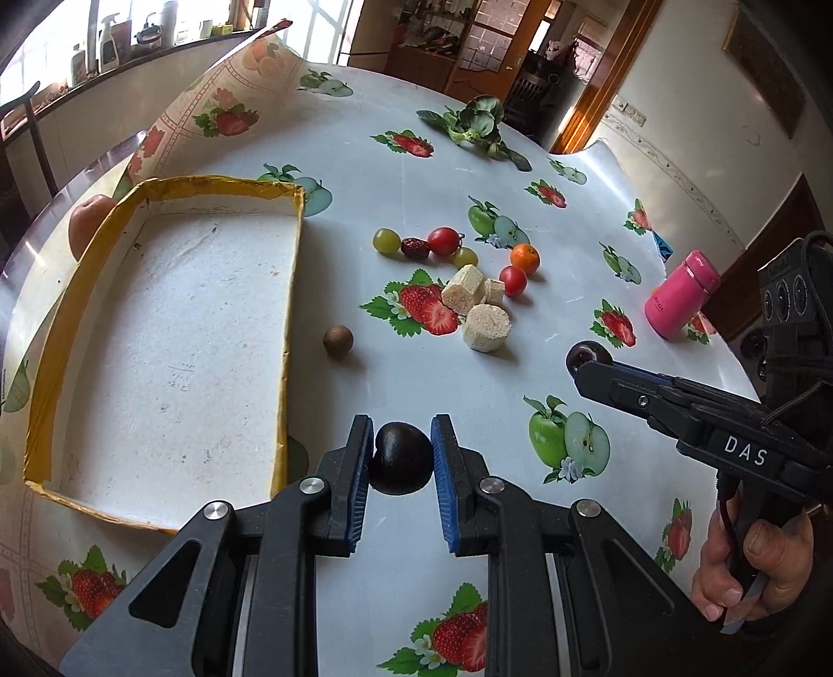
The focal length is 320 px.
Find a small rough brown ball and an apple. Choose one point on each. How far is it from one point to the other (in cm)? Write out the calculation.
Small rough brown ball: pixel (339, 337), depth: about 21.6 cm
Apple: pixel (585, 440), depth: about 23.4 cm
Offset in the image plane: about 22.0 cm
Depth offset = 23.4 - 21.6 = 1.8 cm
Distance = sqrt(offset in the image plane^2 + depth offset^2) = sqrt(22.0^2 + 1.8^2) = 22.1 cm
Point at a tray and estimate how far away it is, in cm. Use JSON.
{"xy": [175, 309], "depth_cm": 21.0}
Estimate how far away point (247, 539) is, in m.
0.064
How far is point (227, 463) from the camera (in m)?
0.167
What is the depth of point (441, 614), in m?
0.143
